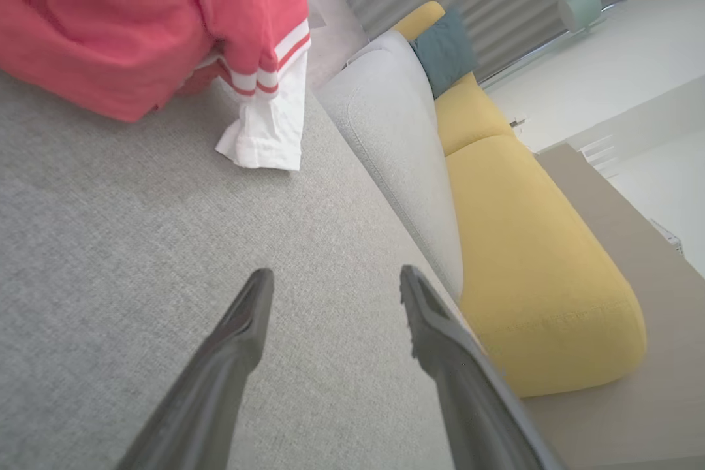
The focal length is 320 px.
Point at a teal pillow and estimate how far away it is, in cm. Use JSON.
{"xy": [440, 46], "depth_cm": 230.3}
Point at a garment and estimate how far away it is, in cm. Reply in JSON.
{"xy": [115, 53], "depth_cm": 10.9}
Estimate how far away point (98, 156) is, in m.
0.14
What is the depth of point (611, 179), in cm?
160.8
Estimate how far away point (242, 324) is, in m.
0.08
